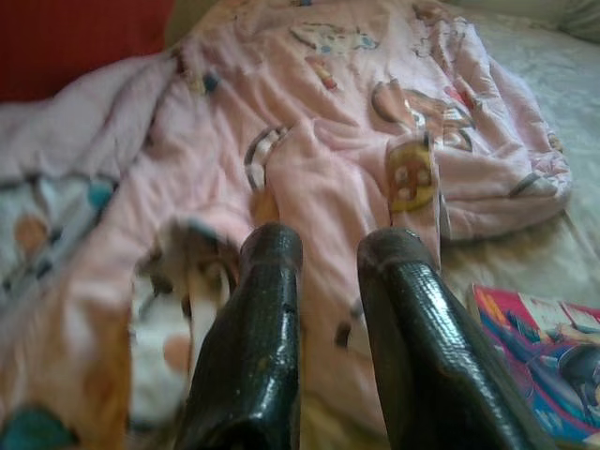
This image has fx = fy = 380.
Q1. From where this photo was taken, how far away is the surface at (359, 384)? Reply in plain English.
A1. Approximately 283 mm.

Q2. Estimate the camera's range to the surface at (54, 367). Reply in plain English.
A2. Roughly 259 mm from the viewpoint.

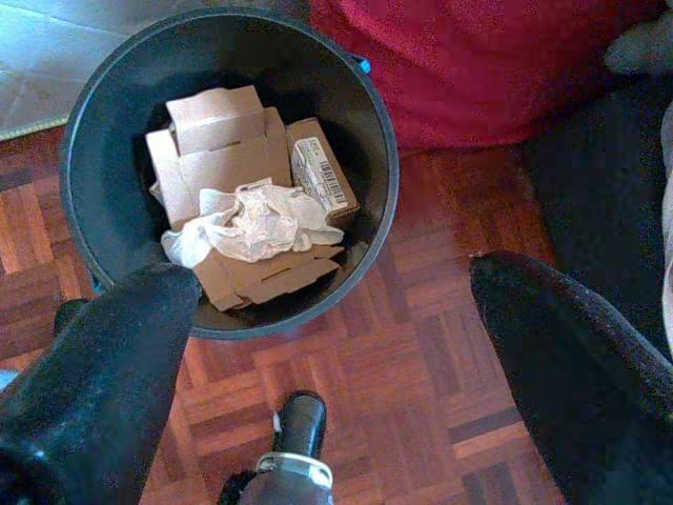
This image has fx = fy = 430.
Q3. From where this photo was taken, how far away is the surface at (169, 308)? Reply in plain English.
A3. Approximately 84 mm.

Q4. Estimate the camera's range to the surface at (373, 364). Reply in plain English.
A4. Roughly 616 mm from the viewpoint.

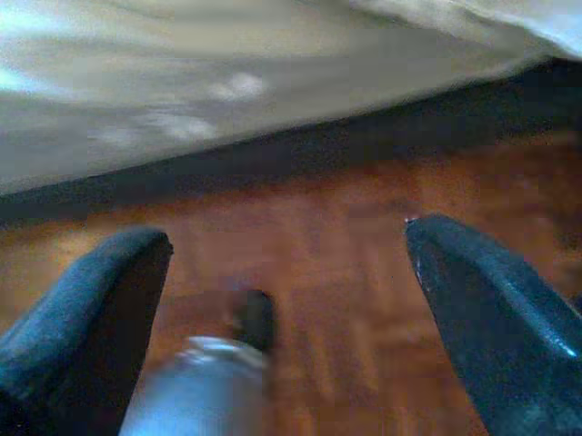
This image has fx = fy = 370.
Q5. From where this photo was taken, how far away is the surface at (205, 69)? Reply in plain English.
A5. Approximately 304 mm.

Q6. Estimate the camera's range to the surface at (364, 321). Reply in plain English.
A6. Roughly 664 mm from the viewpoint.

